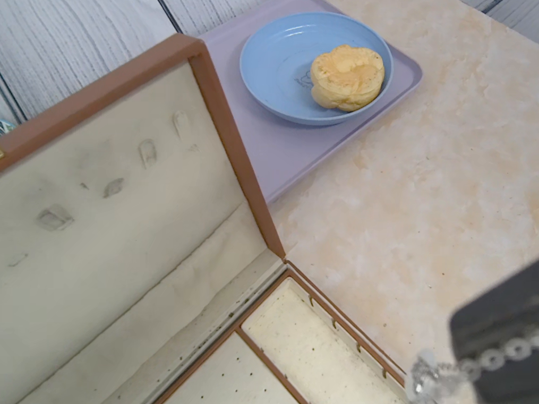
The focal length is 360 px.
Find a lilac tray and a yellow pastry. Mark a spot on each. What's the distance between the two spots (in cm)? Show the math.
Lilac tray: pixel (286, 149), depth ≈ 42.2 cm
Yellow pastry: pixel (346, 71), depth ≈ 43.4 cm
Difference in the image plane ≈ 11.6 cm
Depth difference = 43.4 − 42.2 = 1.2 cm
Distance = √(difference in the image plane² + depth difference²) = √(11.6² + 1.2²) = 11.7 cm
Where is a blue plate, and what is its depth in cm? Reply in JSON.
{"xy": [282, 47], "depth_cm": 50.9}
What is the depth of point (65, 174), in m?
0.172
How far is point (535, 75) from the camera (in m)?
0.500
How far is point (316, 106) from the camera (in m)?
0.452
